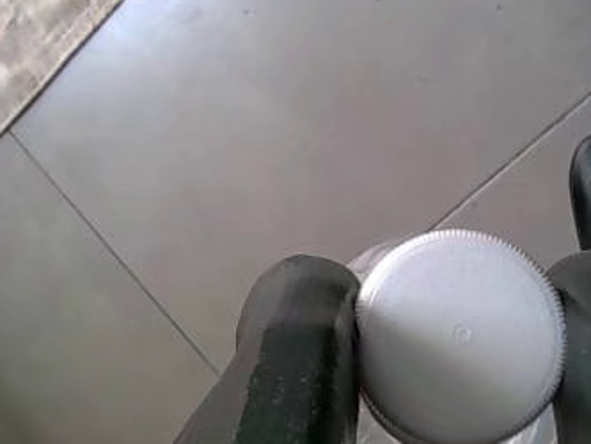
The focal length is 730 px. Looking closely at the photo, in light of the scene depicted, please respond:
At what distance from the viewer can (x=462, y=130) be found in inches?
23.28

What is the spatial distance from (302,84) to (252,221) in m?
0.130

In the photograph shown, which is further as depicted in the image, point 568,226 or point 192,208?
point 192,208

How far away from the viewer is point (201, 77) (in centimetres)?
66.0

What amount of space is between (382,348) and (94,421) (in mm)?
736

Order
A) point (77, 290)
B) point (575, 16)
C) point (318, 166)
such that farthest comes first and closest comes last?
point (77, 290) → point (318, 166) → point (575, 16)

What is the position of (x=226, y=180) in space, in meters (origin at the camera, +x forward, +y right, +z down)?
(0.668, -0.060, -0.036)

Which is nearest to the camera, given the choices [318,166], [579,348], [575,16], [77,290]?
[579,348]

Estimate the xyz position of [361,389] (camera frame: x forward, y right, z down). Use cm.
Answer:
(8.6, 0.8, 2.0)

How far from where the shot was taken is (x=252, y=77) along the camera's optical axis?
64.4cm

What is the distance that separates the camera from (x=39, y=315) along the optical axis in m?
0.763

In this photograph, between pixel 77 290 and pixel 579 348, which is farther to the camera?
pixel 77 290

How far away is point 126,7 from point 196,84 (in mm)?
90

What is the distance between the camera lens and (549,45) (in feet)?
1.830

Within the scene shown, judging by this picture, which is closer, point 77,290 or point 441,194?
point 441,194

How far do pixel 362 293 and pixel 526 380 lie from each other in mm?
22

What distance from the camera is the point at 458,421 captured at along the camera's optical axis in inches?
3.36

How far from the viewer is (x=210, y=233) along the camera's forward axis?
0.683 meters

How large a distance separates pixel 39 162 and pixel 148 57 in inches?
6.06

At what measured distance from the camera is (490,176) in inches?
23.18

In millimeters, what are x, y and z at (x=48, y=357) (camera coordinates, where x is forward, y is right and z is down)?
(769, -247, 139)

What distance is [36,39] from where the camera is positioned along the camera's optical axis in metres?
0.707

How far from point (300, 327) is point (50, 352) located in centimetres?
74.1
